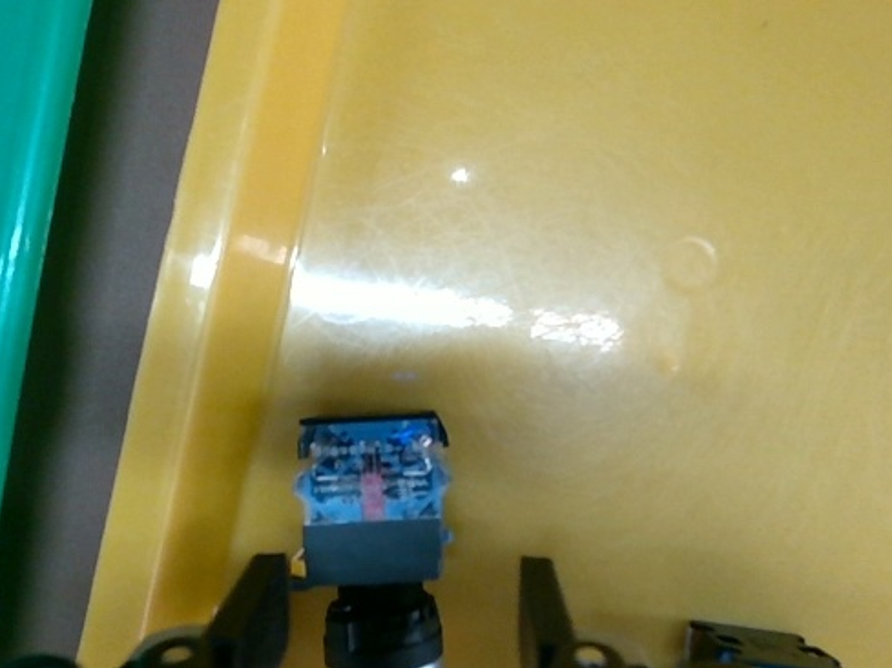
side shift to align with the yellow-orange button at (378, 528):
Left 0.7 cm
forward gap from the jaw tips along the gripper's axis to the yellow-orange button at (378, 528):
0.5 cm
TCP vertical move in camera frame for the yellow-orange button at (378, 528):
Up
